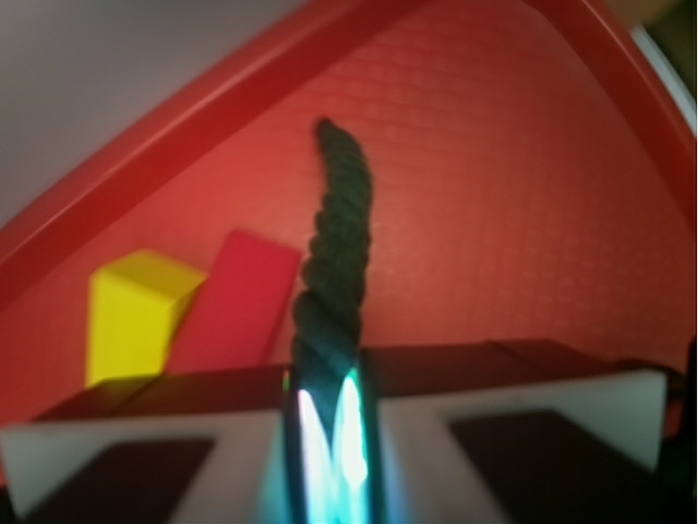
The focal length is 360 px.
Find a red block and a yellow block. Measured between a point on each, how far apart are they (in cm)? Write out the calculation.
Red block: at (231, 322), depth ≈ 12.7 cm
Yellow block: at (142, 294), depth ≈ 11.9 cm
Offset in the image plane ≈ 3.0 cm
Depth offset = 12.7 - 11.9 = 0.8 cm
Straight-line distance = sqrt(offset in the image plane^2 + depth offset^2) = sqrt(3.0^2 + 0.8^2) = 3.1 cm
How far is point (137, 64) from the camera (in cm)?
14.3
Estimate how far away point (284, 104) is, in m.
0.143
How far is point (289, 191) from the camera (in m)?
0.142
